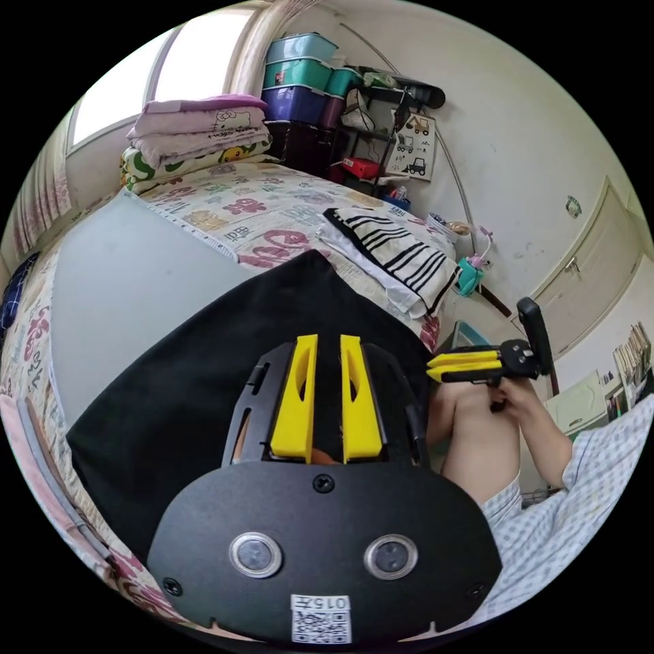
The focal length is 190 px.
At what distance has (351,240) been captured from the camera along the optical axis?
460 millimetres

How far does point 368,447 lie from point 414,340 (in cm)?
32.1

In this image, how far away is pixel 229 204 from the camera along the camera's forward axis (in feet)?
1.691

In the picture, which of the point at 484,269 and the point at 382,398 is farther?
the point at 484,269

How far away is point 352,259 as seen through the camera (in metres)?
0.459

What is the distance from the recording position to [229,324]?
271 mm

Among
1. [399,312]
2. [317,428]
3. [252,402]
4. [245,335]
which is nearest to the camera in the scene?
[252,402]

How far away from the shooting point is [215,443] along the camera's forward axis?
7.12 inches

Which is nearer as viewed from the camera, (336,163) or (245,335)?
(245,335)

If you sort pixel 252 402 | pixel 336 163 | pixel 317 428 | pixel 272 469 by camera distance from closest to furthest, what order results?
1. pixel 272 469
2. pixel 252 402
3. pixel 317 428
4. pixel 336 163

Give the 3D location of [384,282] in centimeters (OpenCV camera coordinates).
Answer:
(13.0, -11.7, 42.3)

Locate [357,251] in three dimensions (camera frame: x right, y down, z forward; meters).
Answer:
(0.076, -0.208, 0.460)

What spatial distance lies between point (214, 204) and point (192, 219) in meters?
0.116

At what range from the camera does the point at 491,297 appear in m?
1.639

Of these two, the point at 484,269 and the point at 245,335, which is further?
the point at 484,269

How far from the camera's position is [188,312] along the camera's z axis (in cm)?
26.2

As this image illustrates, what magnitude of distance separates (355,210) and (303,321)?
1.271 ft

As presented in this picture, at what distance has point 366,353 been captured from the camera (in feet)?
0.337

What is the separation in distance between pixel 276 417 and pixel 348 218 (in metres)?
0.502

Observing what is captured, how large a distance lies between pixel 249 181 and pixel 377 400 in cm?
102.9

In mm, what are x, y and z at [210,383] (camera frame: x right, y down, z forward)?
(-155, 66, 217)

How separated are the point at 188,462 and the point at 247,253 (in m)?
0.410

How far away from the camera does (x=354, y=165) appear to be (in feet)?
4.191
